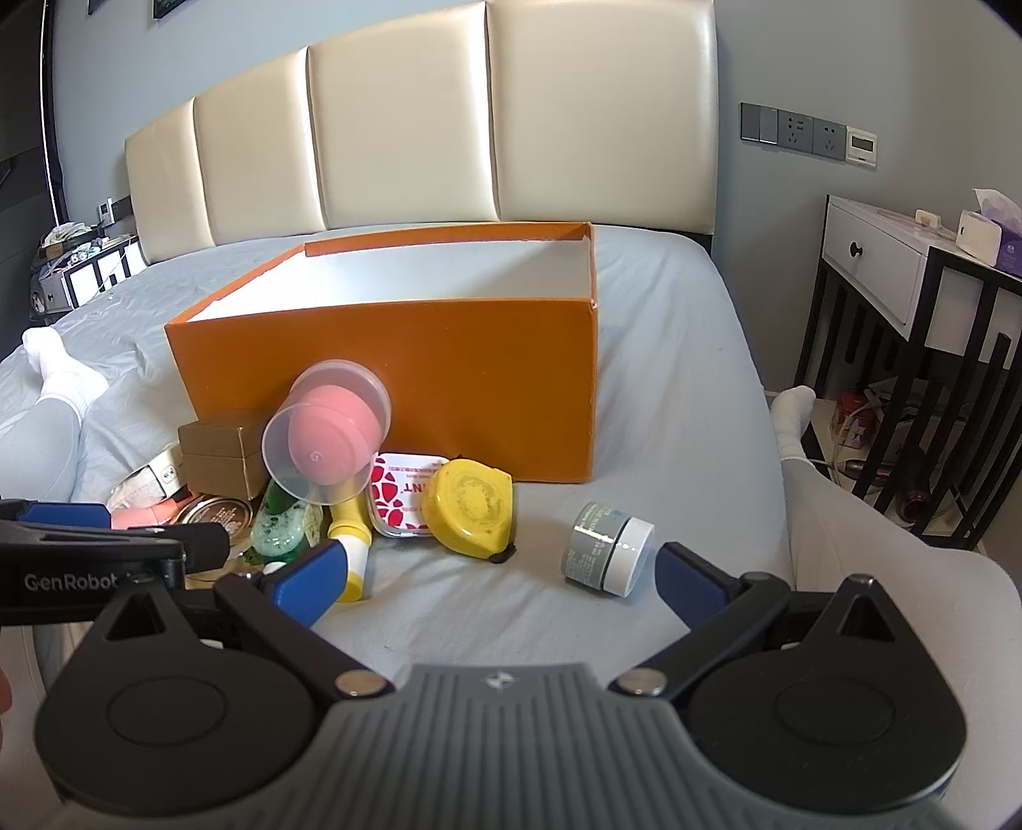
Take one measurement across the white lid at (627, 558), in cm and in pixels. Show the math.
Actual span ≈ 3.8 cm
Opposite edges: (612, 593), (644, 521)
Span in pixels = √((644 − 612)² + (593 − 521)²) = 79 px
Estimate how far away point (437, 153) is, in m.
0.930
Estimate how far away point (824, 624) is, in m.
0.061
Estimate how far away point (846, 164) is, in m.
0.731
